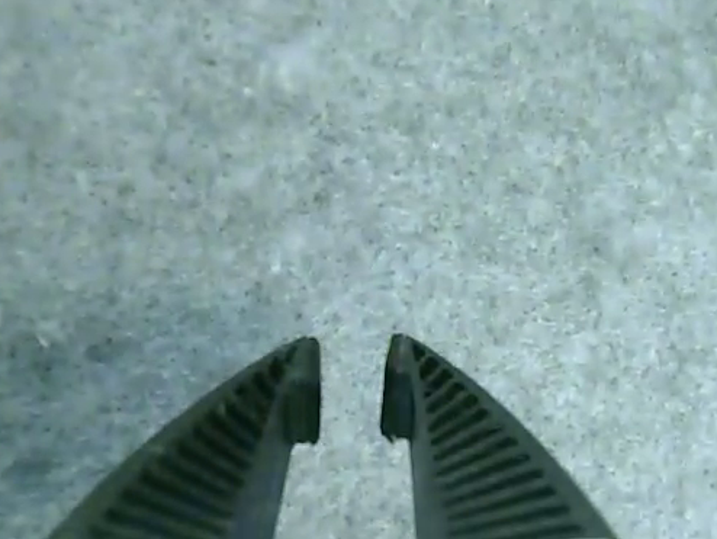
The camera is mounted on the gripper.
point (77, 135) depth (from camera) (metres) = 0.151
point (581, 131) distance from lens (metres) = 0.197
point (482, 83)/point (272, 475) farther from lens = point (482, 83)
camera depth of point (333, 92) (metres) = 0.172
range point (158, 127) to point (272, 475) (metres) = 0.092
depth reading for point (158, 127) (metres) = 0.157
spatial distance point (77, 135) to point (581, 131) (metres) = 0.140
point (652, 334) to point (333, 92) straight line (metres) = 0.116
